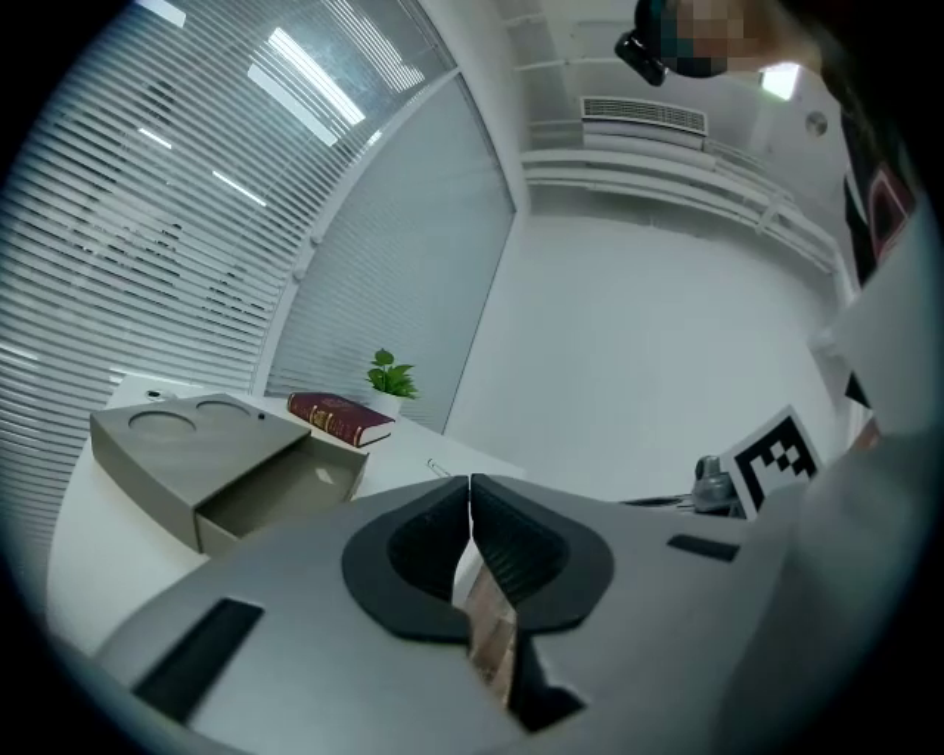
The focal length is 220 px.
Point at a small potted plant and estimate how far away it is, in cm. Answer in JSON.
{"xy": [391, 381], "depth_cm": 67.3}
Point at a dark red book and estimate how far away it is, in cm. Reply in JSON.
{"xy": [351, 423], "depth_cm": 41.9}
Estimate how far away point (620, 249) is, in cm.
141.6
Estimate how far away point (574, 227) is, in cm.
155.9
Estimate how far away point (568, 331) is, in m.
1.411
